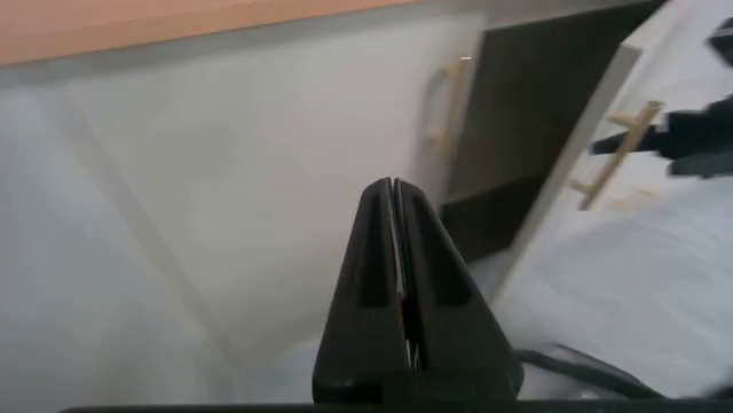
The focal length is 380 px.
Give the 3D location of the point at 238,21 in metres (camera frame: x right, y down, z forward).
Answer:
(-0.098, -0.147, 0.289)

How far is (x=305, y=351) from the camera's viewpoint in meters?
0.834

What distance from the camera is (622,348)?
89.6cm

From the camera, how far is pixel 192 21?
280mm

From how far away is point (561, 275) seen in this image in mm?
995

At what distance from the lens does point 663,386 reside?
33.81 inches

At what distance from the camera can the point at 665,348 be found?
90.4 cm

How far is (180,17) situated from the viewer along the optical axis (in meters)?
0.277

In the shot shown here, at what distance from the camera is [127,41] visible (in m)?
0.268

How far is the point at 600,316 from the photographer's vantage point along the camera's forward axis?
0.941m
